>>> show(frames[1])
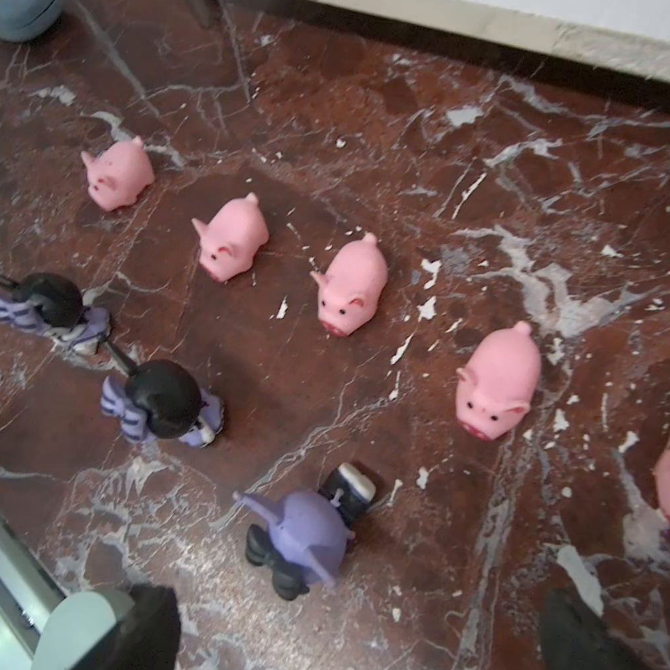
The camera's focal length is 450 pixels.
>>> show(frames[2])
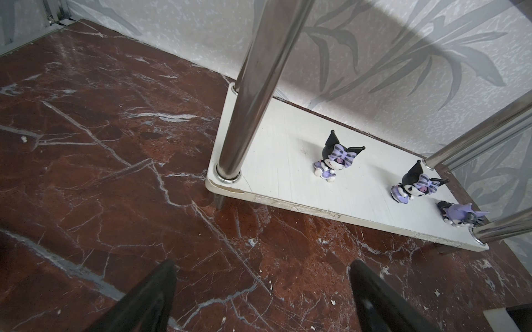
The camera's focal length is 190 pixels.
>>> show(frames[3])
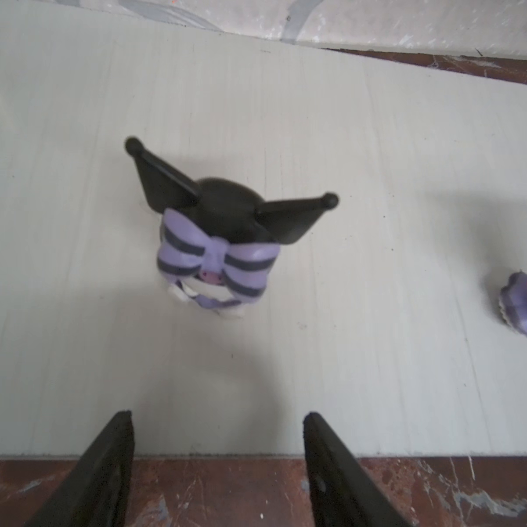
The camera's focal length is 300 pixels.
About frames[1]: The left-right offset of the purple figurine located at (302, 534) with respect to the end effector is 1.8 cm left.
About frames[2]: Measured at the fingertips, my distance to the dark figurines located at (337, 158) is 17.7 cm.
